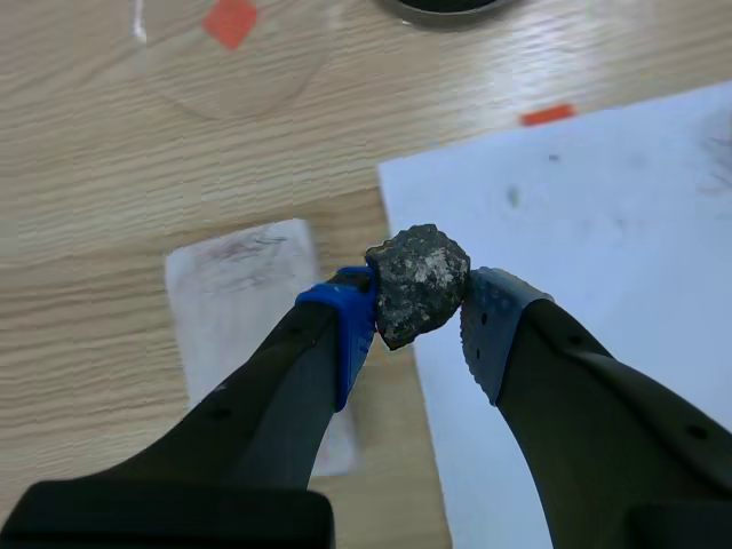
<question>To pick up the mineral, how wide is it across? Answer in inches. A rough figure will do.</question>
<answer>1 inch</answer>
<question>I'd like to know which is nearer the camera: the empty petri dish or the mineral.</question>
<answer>the mineral</answer>
